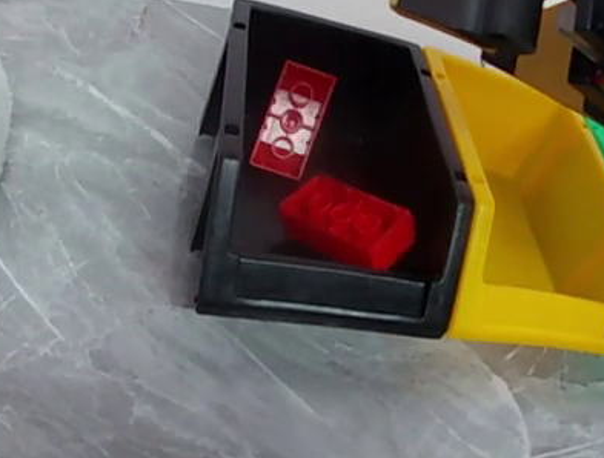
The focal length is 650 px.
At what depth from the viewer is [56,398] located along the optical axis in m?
0.250

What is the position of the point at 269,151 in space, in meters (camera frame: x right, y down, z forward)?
(-0.019, -0.044, 0.365)

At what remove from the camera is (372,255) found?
310mm

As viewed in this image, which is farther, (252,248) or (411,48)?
(411,48)

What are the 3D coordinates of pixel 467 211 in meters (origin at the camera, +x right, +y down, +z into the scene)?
(0.076, -0.009, 0.292)

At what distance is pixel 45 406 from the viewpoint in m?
0.246

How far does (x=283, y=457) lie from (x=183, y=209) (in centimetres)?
14.3

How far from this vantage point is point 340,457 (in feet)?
0.895

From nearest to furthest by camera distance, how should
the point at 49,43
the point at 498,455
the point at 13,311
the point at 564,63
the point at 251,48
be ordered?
the point at 564,63
the point at 13,311
the point at 498,455
the point at 251,48
the point at 49,43

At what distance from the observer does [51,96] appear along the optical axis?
37.1 centimetres

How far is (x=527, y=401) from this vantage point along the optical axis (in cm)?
32.6

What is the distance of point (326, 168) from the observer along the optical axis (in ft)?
1.300

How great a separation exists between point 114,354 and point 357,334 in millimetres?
122

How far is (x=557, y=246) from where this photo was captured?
1.299 feet

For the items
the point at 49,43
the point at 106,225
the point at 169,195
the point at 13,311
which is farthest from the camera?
the point at 49,43

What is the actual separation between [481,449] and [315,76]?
22.3 cm

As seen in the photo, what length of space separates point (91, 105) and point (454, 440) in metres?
0.281

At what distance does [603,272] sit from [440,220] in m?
0.122

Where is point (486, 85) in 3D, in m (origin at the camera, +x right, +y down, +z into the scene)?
(0.117, -0.095, 0.401)

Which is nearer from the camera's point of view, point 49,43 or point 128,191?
point 128,191

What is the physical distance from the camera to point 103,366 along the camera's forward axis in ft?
0.879

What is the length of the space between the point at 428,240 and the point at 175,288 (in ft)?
0.410

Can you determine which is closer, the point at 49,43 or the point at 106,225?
the point at 106,225
